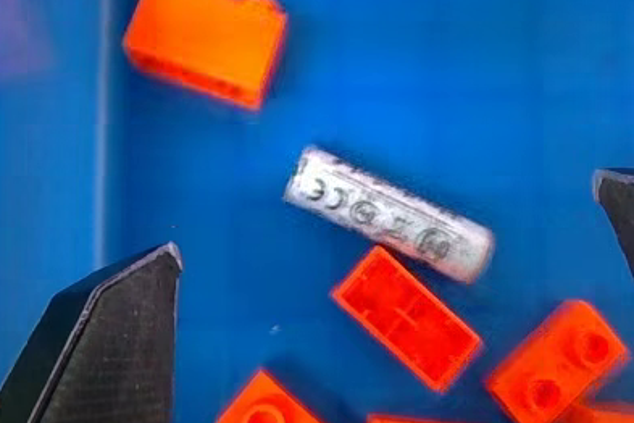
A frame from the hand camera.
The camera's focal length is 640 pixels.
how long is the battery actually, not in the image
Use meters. ~0.048m
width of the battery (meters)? ~0.013m
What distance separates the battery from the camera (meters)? ~0.143m
